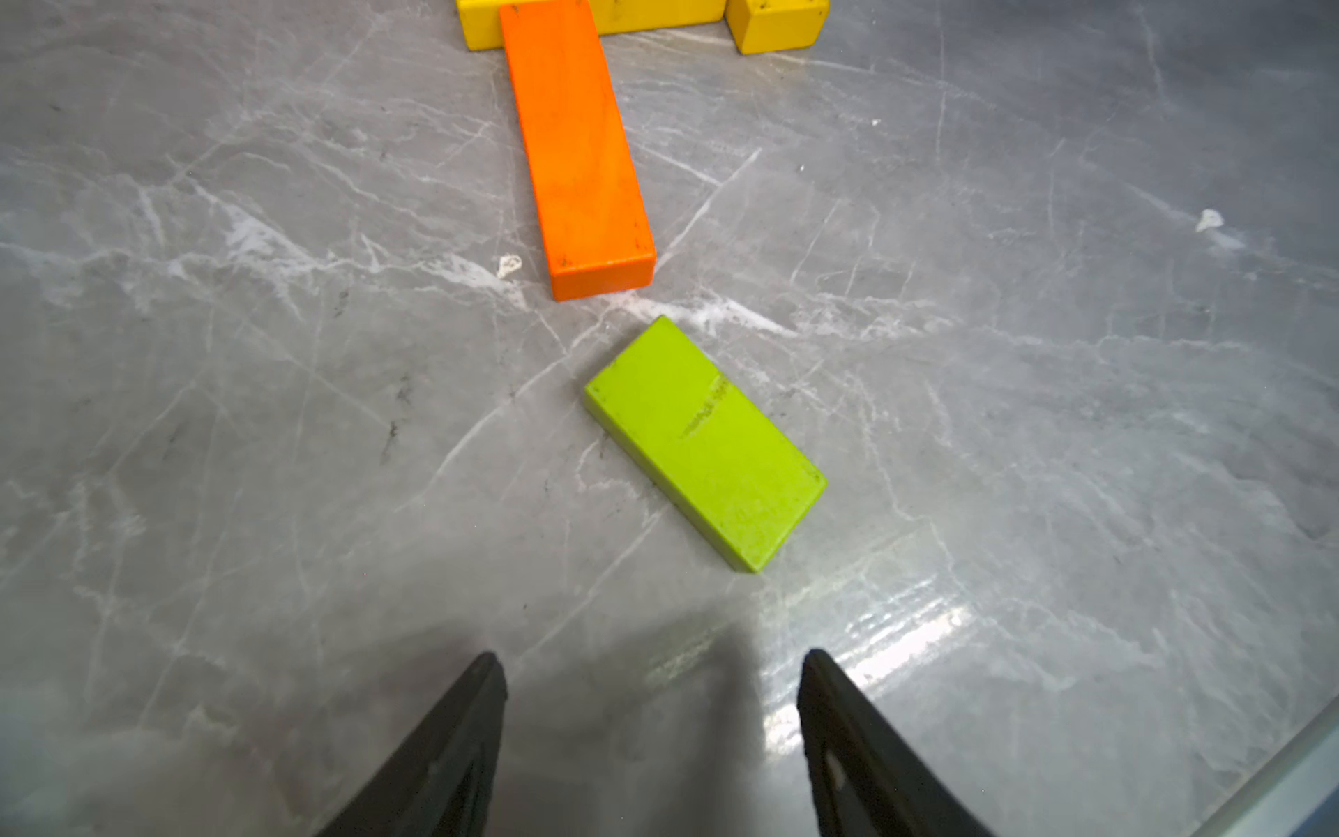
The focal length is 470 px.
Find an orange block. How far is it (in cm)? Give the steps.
Pixel: (588, 193)
Edges: (527, 155), (625, 136)
Apparent size = √((625 − 527)² + (155 − 136)²) = 100 px
Real size ≈ 2.8 cm
Distance = focal length × real size / apparent size = 470 × 2.8 / 100 = 13.2 cm
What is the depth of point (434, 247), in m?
0.134
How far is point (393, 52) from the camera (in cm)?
15.1
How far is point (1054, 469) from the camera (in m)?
0.136
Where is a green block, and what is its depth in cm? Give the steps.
Pixel: (718, 457)
Edges: (619, 355), (790, 533)
Apparent size = √((790 − 619)² + (533 − 355)²) = 247 px
Real size ≈ 5.7 cm
Distance = focal length × real size / apparent size = 470 × 5.7 / 247 = 10.8 cm
